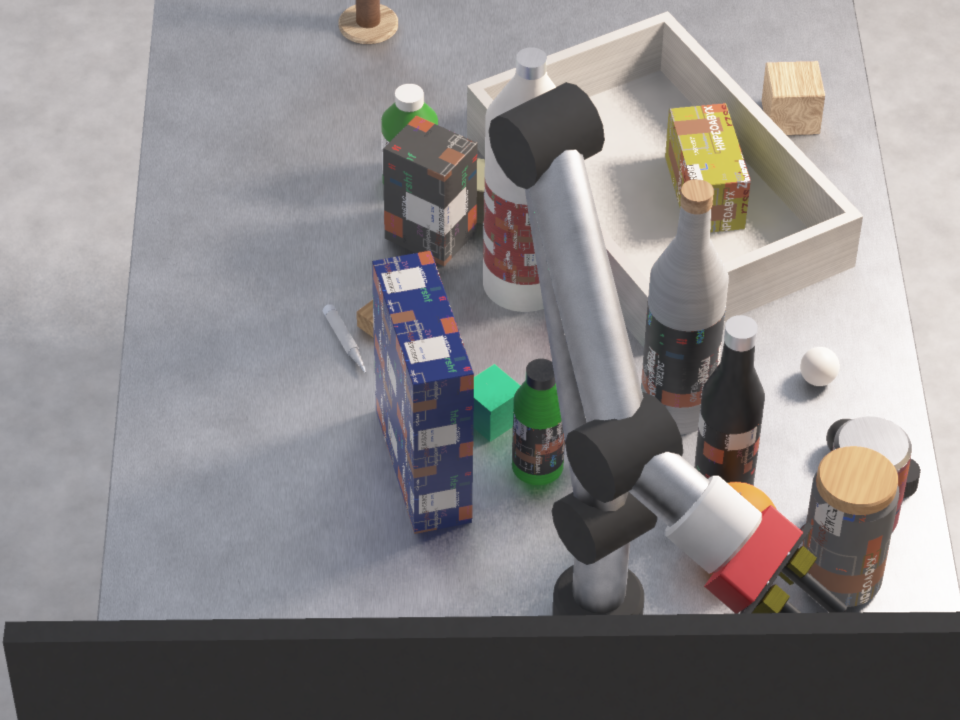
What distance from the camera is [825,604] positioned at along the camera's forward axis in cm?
221.6

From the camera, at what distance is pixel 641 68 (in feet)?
10.132

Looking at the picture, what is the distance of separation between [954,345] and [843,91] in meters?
0.957

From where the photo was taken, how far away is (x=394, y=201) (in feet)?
9.409

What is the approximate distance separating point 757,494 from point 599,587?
7.53 inches

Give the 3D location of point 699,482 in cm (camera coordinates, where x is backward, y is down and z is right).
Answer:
(-219.2, 9.9, 17.7)

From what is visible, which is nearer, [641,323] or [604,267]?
[604,267]

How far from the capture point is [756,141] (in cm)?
296.5

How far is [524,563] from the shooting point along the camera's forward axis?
2.617 metres

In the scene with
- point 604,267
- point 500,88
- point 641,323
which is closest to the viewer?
point 604,267

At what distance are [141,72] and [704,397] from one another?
1.992 metres

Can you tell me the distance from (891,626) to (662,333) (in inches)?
24.64

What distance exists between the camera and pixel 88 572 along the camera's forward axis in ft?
11.995

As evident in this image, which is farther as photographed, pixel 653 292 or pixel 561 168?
pixel 653 292

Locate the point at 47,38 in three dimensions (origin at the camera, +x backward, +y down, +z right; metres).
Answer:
(-4.407, -0.521, -0.701)

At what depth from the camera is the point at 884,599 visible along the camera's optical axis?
2.592m

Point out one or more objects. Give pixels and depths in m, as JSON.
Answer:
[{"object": "bottle", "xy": [732, 409], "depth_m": 2.559}]

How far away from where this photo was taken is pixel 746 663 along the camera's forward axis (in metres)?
2.091
